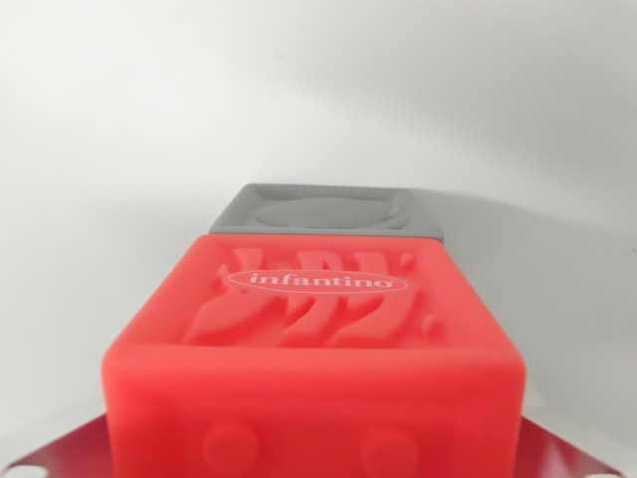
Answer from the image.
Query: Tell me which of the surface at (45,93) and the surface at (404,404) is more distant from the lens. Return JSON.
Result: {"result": "surface at (45,93)"}
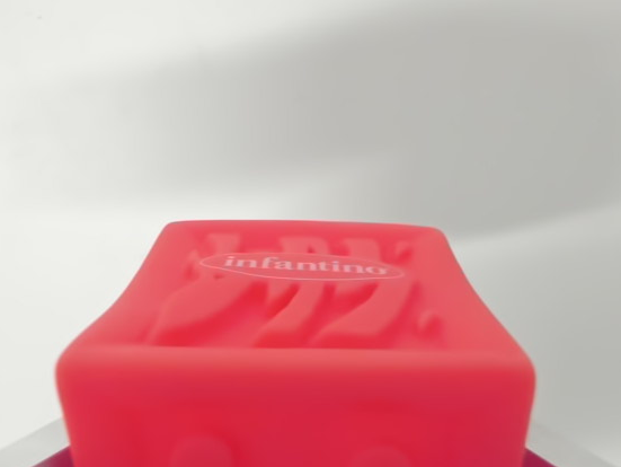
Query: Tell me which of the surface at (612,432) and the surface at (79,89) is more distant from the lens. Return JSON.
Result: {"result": "surface at (612,432)"}
